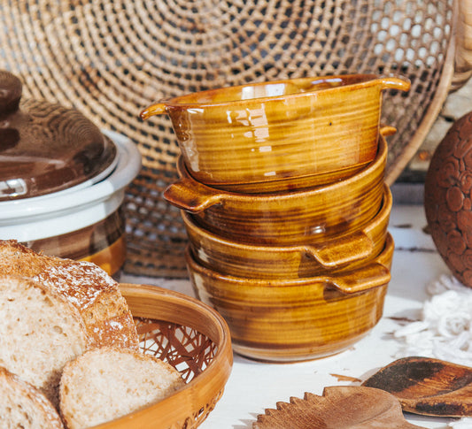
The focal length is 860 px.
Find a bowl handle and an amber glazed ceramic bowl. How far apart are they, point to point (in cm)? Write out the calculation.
Bowl handle: at (341, 249), depth ~ 52.3 cm
Amber glazed ceramic bowl: at (279, 130), depth ~ 50.9 cm
Difference across the image ~ 8.1 cm
Depth difference = 52.3 - 50.9 = 1.4 cm
Total distance = sqrt(difference across the image**2 + depth difference**2) = sqrt(8.1**2 + 1.4**2) = 8.2 cm
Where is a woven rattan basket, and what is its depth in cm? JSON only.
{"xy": [183, 351], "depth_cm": 53.6}
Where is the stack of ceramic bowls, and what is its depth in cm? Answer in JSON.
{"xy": [288, 210], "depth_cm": 52.4}
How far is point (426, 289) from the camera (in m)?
0.668
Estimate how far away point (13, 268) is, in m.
0.504
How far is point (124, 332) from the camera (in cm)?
51.1
